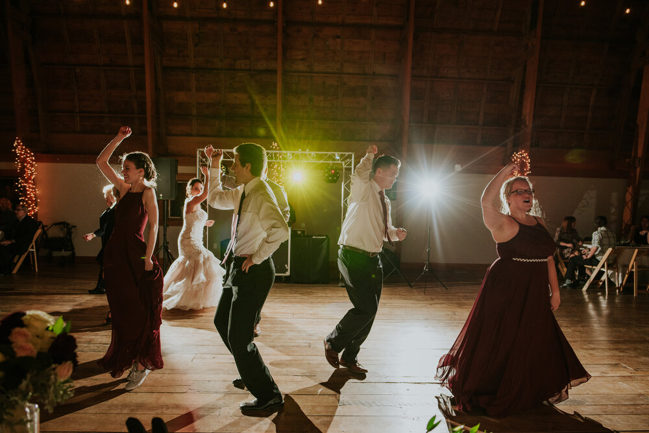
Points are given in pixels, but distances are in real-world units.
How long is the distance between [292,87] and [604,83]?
7576 millimetres

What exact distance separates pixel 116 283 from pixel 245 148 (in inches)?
56.2

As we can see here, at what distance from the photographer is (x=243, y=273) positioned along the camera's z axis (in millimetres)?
2332

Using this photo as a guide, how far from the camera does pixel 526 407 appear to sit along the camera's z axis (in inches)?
98.9

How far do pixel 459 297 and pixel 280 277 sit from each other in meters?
3.24

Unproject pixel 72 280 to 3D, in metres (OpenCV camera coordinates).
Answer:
(-4.56, 1.16, 6.80)

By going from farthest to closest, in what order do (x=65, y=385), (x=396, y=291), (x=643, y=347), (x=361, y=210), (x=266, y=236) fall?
(x=396, y=291) → (x=643, y=347) → (x=361, y=210) → (x=266, y=236) → (x=65, y=385)

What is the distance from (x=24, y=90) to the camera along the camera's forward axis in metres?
8.38

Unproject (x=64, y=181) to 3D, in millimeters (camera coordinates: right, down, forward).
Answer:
(-6268, -837, 9070)

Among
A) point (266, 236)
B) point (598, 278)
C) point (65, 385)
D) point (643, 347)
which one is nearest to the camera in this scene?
point (65, 385)

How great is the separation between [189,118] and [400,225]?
226 inches

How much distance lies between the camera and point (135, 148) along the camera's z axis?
9.12 metres

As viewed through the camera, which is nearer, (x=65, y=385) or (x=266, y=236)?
(x=65, y=385)

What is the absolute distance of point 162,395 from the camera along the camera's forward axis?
269 centimetres

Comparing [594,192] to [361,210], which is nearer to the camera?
[361,210]

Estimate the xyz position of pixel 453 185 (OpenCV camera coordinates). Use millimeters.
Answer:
(3262, -797, 9523)

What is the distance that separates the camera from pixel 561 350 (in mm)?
2584

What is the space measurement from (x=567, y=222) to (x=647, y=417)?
578 centimetres

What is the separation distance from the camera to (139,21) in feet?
27.1

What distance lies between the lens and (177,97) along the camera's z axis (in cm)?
895

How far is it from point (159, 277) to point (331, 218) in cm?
719

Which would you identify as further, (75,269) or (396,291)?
(75,269)

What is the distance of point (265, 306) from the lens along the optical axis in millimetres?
5281
